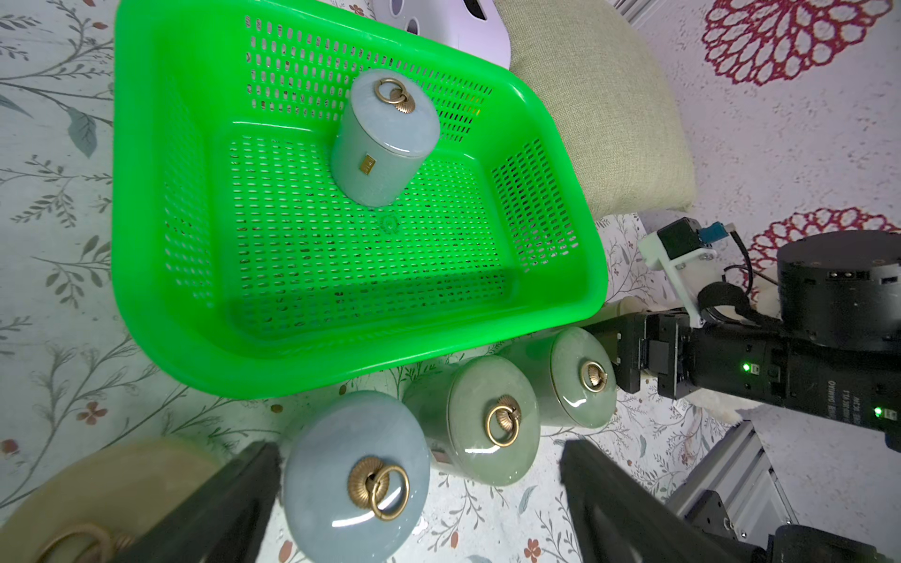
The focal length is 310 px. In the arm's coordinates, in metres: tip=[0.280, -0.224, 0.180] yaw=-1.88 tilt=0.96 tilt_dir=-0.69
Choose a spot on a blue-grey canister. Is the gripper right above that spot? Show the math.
Blue-grey canister: at (355, 477)
Spot straight below the gripper: (353, 442)
Gap right in the picture ≈ 0.002 m
Gap up in the picture ≈ -0.015 m
Picture right, in the arm's axes = (cos(yaw), sin(yaw)) = (cos(-1.88), sin(-1.88)) = (-0.304, -0.953)
Picture up, in the arm's axes = (-sin(yaw), cos(yaw)) = (0.953, -0.304)
Move = gap right × picture right + gap up × picture up = 0.002 × (-0.304, -0.953) + (-0.015) × (0.953, -0.304) = (-0.015, 0.003) m
Goal = tip + move = (0.280, -0.224) + (-0.015, 0.003) = (0.265, -0.221) m
Length of the move = √((-0.015)² + 0.003²) = 0.015 m
Lined up (within 0.02 m)? 0.015 < 0.02, so yes
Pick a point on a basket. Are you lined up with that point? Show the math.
Basket: at (341, 362)
Spot straight below the gripper: (353, 442)
Gap right in the picture ≈ -0.010 m
Gap up in the picture ≈ 0.036 m
Picture right, in the arm's axes = (cos(yaw), sin(yaw)) = (cos(-1.88), sin(-1.88)) = (-0.304, -0.953)
Picture up, in the arm's axes = (-sin(yaw), cos(yaw)) = (0.953, -0.304)
Move = gap right × picture right + gap up × picture up = -0.010 × (-0.304, -0.953) + 0.036 × (0.953, -0.304) = (0.037, -0.001) m
Goal = tip + move = (0.280, -0.224) + (0.037, -0.001) = (0.317, -0.225) m
Length of the move = √(0.037² + (-0.001)²) = 0.037 m
Lined up (within 0.02 m)? 0.037 ≥ 0.02, so no
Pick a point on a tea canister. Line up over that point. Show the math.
Tea canister: at (385, 141)
Spot straight below the gripper: (353, 442)
Gap right in the picture ≈ 0.008 m
Gap up in the picture ≈ 0.196 m
Picture right, in the arm's axes = (cos(yaw), sin(yaw)) = (cos(-1.88), sin(-1.88)) = (-0.304, -0.953)
Picture up, in the arm's axes = (-sin(yaw), cos(yaw)) = (0.953, -0.304)
Move = gap right × picture right + gap up × picture up = 0.008 × (-0.304, -0.953) + 0.196 × (0.953, -0.304) = (0.184, -0.067) m
Goal = tip + move = (0.280, -0.224) + (0.184, -0.067) = (0.464, -0.291) m
Length of the move = √(0.184² + (-0.067)²) = 0.196 m
Lined up already (within 0.02 m)? 0.196 ≥ 0.02, so no
